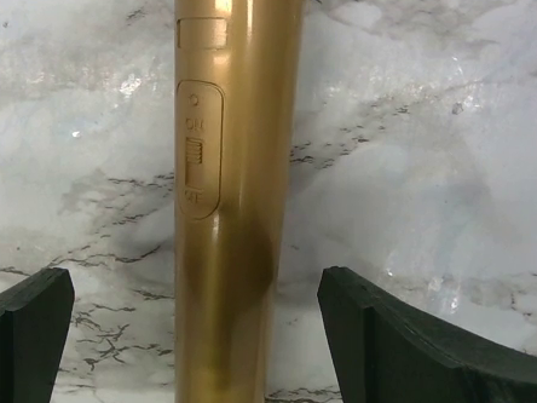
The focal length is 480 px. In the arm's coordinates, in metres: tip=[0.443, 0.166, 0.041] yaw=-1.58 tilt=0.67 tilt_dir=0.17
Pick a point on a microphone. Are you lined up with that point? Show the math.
Microphone: at (230, 202)
Where the gripper would land if lowered straight down: (195, 279)
Offset right in the image ≈ 0.013 m
Offset up in the image ≈ 0.026 m
Image right, in the arm's axes = (cos(yaw), sin(yaw)) = (cos(-1.58), sin(-1.58)) = (-0.009, -1.000)
Image up, in the arm's axes = (-sin(yaw), cos(yaw)) = (1.000, -0.009)
Move = offset right × image right + offset up × image up = 0.013 × (-0.009, -1.000) + 0.026 × (1.000, -0.009) = (0.026, -0.013) m
Goal = tip + move = (0.443, 0.166) + (0.026, -0.013) = (0.469, 0.153) m
Distance to move = √(0.026² + (-0.013)²) = 0.029 m
Lined up (within 0.02 m)? 0.029 ≥ 0.02, so no
